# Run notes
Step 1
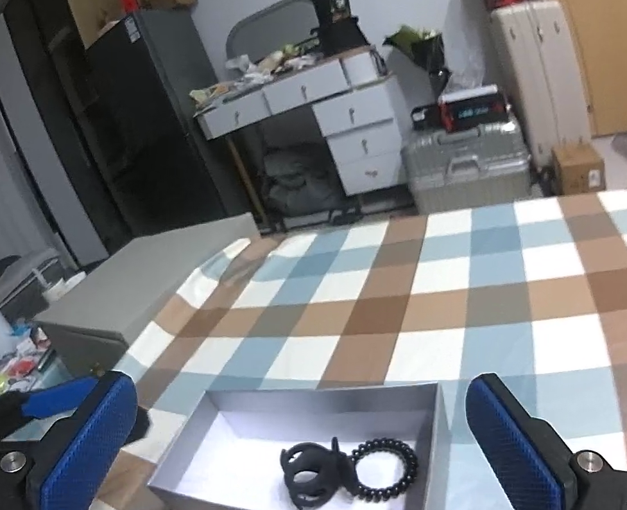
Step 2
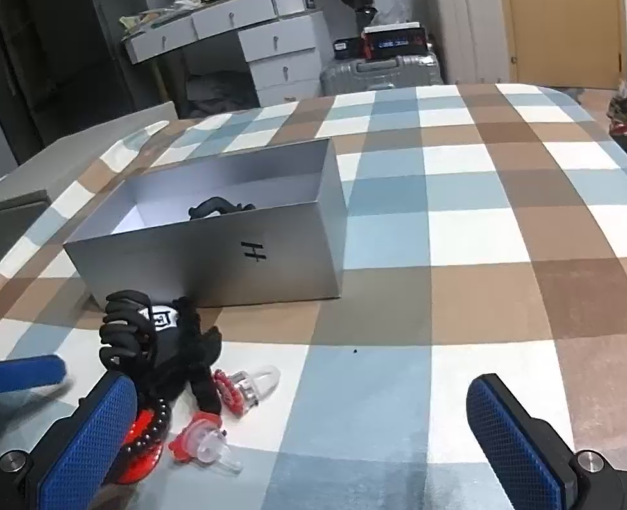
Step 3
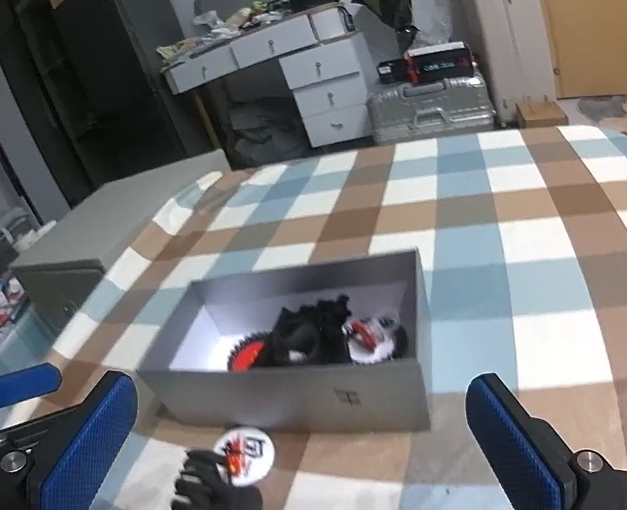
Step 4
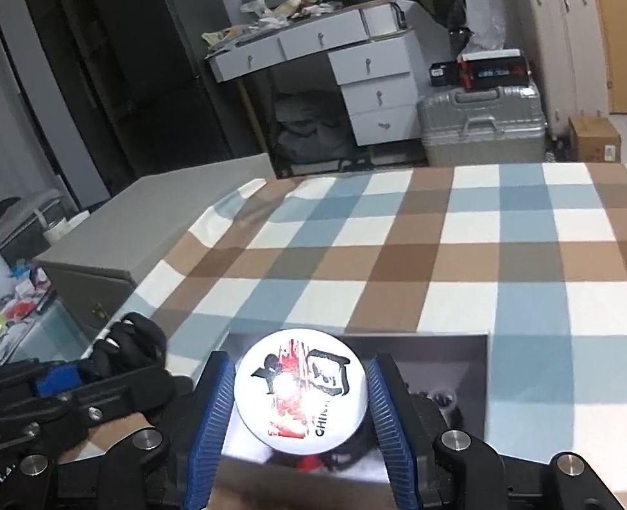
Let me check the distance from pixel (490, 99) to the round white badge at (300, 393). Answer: Roughly 1.4 m.
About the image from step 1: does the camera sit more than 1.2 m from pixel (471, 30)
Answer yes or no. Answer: yes
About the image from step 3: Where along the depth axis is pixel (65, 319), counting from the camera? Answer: Pixel (65, 319) sits about 0.7 m away.
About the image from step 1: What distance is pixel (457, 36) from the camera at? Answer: I'd estimate 1.7 m.
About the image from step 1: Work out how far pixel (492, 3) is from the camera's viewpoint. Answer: Pixel (492, 3) sits about 1.3 m away.
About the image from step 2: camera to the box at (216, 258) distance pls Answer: About 0.2 m.
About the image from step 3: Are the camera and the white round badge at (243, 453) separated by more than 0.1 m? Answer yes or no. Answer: yes
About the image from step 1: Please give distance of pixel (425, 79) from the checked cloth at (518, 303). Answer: My estimate is 1.8 m.
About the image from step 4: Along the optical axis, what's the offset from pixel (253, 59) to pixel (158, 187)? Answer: That's about -0.9 m.
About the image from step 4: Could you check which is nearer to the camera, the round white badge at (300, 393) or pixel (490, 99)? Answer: The closer one is the round white badge at (300, 393).
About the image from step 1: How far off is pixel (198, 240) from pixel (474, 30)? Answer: My estimate is 1.7 m.
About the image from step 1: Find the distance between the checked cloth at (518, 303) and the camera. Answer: It's 0.3 m away.
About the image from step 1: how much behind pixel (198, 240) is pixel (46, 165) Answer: It's 1.8 m deeper.
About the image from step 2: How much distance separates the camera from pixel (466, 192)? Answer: 0.3 m.
